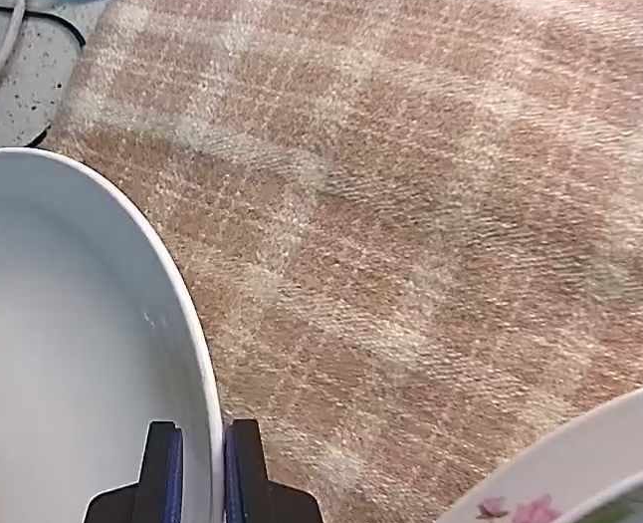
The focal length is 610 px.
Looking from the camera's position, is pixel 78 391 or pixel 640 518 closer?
pixel 640 518

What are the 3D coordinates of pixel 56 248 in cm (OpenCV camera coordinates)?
(-7.3, -0.4, 15.8)

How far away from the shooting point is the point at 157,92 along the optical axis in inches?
8.48

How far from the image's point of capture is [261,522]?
87 millimetres

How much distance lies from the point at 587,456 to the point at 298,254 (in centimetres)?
10.3

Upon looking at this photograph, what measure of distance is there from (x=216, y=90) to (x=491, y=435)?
143 millimetres

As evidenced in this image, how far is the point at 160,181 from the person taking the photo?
0.209 metres

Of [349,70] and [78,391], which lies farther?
[349,70]

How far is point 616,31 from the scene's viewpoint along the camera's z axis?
0.168 metres

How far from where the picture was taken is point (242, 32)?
209mm

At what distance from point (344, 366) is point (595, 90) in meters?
0.112

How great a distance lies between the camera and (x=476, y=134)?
176 millimetres

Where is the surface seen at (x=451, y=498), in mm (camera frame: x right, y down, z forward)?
(38, 64, 158)

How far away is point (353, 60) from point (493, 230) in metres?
0.071

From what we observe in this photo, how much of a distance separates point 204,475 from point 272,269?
0.081m

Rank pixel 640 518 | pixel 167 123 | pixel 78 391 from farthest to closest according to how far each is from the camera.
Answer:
pixel 167 123 > pixel 78 391 > pixel 640 518

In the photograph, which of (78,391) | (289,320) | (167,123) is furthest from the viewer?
(167,123)

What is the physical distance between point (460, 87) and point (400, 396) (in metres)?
0.093

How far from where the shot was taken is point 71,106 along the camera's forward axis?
22.0cm

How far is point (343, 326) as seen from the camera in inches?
7.04

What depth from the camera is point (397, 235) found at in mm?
180

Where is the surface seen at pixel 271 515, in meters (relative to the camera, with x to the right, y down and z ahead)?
(-0.007, 0.039, 0.089)

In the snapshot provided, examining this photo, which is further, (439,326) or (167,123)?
(167,123)
